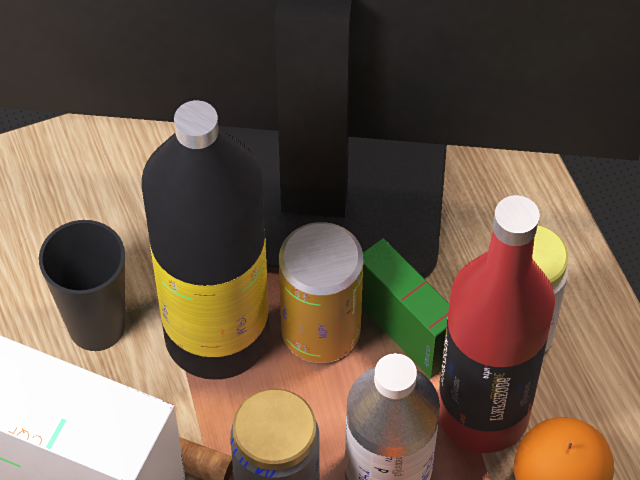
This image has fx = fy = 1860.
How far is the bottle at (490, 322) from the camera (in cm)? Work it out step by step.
Physical size: about 7.4 cm
Edge pixels: (448, 314), (548, 334)
Apparent size = sqrt((548 - 448)^2 + (334 - 314)^2) = 102 px
Depth = focal length * physical size / apparent size = 1860 * 7.4 / 102 = 134.9 cm
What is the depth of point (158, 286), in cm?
144.6
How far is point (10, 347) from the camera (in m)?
1.29
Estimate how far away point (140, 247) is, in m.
1.59
